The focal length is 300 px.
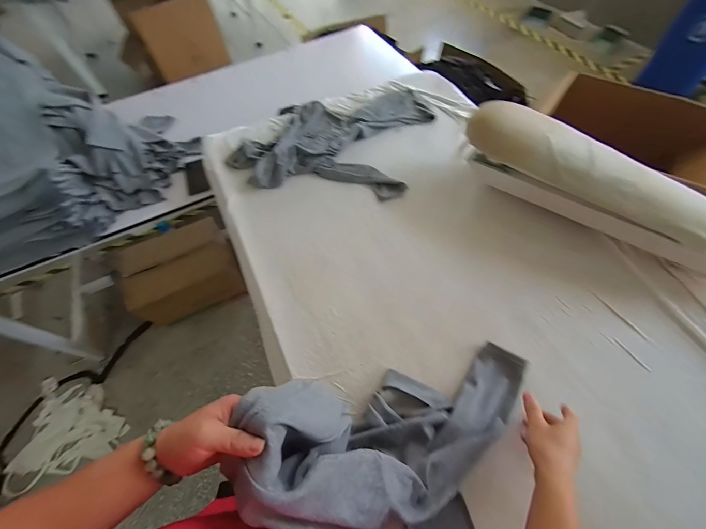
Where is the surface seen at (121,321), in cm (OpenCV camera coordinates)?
(-133.7, 33.1, 174.1)

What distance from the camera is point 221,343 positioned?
163.4 cm

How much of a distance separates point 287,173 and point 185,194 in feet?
1.542

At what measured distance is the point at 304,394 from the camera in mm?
406

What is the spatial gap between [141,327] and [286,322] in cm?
150.1

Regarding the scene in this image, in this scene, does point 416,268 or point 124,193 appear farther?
point 124,193

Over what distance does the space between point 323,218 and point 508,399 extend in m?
0.585

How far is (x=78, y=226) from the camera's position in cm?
92.9

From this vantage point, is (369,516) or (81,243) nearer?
(369,516)

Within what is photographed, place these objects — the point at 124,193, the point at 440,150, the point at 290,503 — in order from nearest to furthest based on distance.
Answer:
the point at 290,503, the point at 440,150, the point at 124,193

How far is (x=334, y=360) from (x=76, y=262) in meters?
2.160

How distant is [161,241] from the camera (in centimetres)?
159.3

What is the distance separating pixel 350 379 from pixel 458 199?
1.836ft

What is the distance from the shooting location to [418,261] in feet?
2.425

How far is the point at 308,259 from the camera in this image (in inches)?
29.25

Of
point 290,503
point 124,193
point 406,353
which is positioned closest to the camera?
point 290,503

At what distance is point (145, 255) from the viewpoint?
1539 millimetres

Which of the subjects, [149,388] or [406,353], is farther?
[149,388]

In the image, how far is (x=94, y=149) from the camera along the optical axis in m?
1.018

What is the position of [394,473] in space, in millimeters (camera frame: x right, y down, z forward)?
(62, 307, 442)

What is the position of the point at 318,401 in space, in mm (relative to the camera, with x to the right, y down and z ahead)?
(-48, 195, 429)

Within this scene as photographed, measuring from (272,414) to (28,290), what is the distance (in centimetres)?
245.6

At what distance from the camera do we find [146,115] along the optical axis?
4.227 feet
